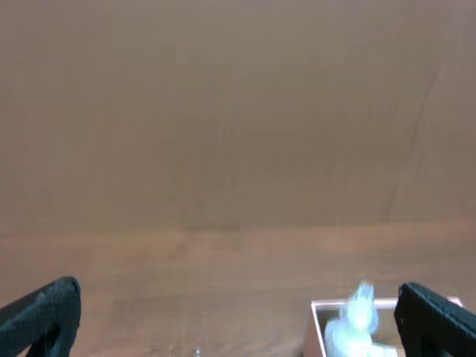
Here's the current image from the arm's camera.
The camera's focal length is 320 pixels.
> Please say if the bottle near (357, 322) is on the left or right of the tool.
Right
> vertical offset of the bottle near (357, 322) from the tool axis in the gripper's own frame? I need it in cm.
Down: 18.4 cm
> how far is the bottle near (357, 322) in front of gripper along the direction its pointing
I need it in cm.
14.3 cm
